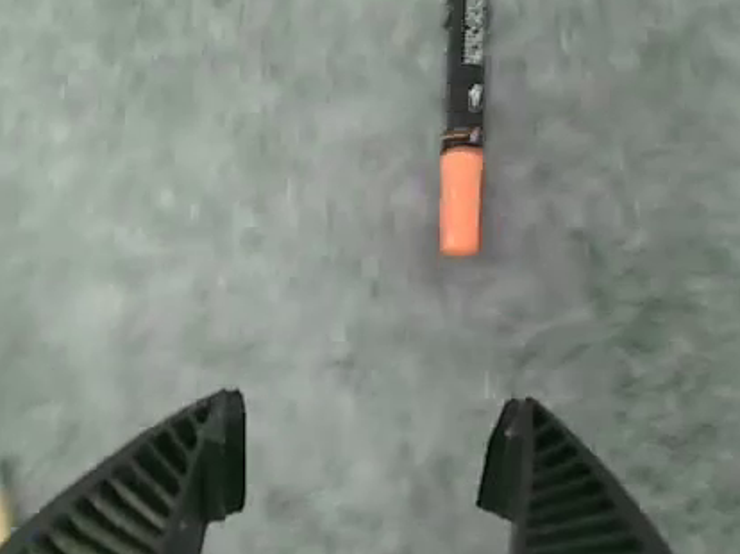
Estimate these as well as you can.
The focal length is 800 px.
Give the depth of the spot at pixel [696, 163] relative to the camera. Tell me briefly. Somewhere near 22.2 centimetres.
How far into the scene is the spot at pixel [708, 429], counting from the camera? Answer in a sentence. The spot at pixel [708, 429] sits about 20.7 centimetres away.
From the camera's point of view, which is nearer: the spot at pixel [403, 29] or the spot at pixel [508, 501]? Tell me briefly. Should be the spot at pixel [508, 501].
